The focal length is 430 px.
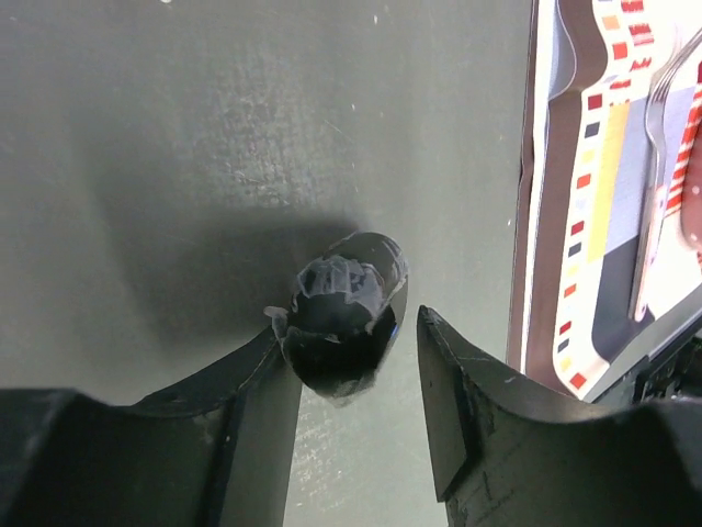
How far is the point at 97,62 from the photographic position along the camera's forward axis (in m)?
0.098

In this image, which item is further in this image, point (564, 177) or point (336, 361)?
point (564, 177)

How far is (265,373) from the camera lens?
95 millimetres

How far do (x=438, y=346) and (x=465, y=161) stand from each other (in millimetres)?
98

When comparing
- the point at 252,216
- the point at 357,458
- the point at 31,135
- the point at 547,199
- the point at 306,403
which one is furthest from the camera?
the point at 547,199

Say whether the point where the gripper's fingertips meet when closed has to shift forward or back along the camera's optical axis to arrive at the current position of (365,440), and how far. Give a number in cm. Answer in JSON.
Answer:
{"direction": "forward", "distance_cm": 4.6}

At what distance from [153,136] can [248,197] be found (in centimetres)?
3.0

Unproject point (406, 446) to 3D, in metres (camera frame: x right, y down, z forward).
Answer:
(0.025, 0.092, 0.215)

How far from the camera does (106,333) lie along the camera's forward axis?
0.116 m

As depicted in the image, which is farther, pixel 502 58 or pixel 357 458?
pixel 357 458

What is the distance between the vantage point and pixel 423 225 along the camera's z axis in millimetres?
177

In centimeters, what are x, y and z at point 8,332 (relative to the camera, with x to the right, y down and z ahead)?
(-8.4, 1.6, 10.3)

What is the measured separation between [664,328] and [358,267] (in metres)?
0.425

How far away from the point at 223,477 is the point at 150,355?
0.069m

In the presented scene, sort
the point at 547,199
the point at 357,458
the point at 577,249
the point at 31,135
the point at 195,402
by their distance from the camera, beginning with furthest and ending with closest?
the point at 577,249
the point at 547,199
the point at 357,458
the point at 31,135
the point at 195,402

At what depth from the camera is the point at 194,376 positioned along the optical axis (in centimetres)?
8.9

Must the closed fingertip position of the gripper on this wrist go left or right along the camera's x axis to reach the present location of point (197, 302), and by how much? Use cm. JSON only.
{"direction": "left", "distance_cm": 4.9}

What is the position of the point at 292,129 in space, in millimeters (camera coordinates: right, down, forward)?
(-20, -41, 130)

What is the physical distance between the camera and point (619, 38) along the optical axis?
0.206m

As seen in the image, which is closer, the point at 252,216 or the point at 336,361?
the point at 336,361

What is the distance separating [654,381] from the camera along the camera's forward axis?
0.414 metres

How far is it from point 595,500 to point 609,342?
331 millimetres

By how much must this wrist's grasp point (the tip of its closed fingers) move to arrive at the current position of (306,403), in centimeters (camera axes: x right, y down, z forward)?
(-2.1, 3.5, 1.8)

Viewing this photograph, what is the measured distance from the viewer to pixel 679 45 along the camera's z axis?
24.7cm

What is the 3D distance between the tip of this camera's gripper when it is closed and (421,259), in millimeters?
47

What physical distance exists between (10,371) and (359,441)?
0.441 ft

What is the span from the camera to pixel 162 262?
0.392 feet
